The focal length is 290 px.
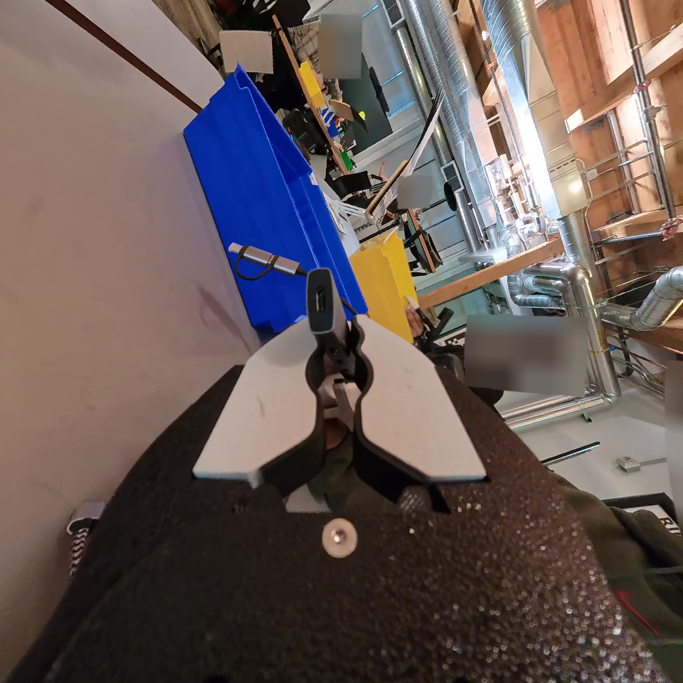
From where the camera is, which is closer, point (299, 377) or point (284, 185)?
point (299, 377)

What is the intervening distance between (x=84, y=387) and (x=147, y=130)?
0.928 feet

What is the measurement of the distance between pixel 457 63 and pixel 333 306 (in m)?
6.206

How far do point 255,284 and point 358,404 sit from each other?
0.275 m

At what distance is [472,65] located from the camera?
4467 mm

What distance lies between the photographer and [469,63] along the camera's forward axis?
14.078 feet

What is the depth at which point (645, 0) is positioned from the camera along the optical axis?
7.496ft

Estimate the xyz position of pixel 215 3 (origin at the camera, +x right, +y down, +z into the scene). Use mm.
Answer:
(-1618, -4344, 3677)

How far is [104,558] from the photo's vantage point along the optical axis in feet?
0.163

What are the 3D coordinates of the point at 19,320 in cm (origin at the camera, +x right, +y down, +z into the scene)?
(-15.9, -1.0, 14.1)

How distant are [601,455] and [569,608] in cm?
391.9

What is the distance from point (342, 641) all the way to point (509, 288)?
17.825 feet

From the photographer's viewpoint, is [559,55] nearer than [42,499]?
No

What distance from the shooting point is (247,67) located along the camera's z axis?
257.2 centimetres

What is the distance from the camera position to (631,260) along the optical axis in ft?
11.073

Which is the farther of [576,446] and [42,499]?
[576,446]

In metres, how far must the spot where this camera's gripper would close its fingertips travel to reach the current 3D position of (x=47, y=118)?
0.253

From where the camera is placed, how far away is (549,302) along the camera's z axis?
391.5 cm

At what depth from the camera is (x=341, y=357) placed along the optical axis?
123mm

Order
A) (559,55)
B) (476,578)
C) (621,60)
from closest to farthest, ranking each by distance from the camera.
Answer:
(476,578) < (621,60) < (559,55)

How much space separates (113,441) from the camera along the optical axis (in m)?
0.159

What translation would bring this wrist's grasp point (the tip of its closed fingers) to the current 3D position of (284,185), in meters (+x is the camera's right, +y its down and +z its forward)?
(-0.059, -0.153, 0.157)

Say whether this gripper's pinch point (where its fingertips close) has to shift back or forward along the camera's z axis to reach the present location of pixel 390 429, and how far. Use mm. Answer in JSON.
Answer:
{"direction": "back", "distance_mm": 70}

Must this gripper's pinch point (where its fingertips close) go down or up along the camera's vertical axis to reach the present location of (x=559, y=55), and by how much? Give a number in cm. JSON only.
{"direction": "up", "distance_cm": 304.8}

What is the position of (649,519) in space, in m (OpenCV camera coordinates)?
(0.396, 0.229, 0.368)

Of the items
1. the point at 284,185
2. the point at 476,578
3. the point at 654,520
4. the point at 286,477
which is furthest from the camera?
the point at 654,520

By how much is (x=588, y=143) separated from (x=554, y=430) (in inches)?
128.70
